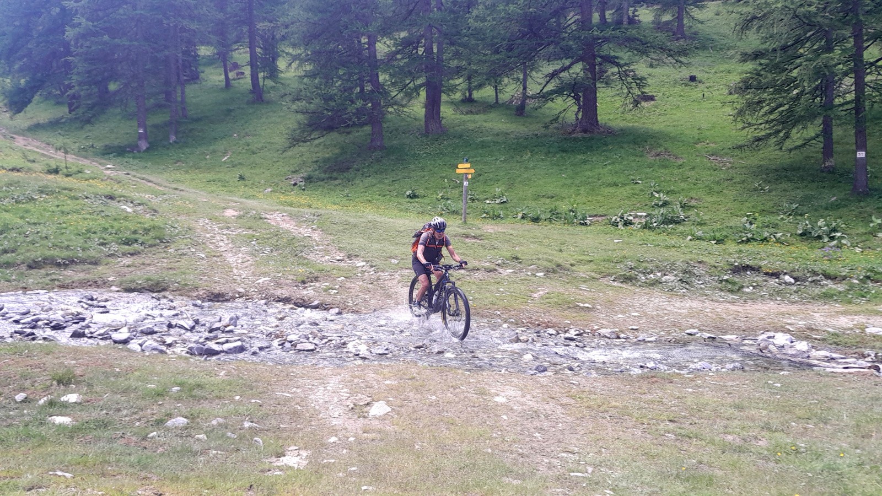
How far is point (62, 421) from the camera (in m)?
5.750
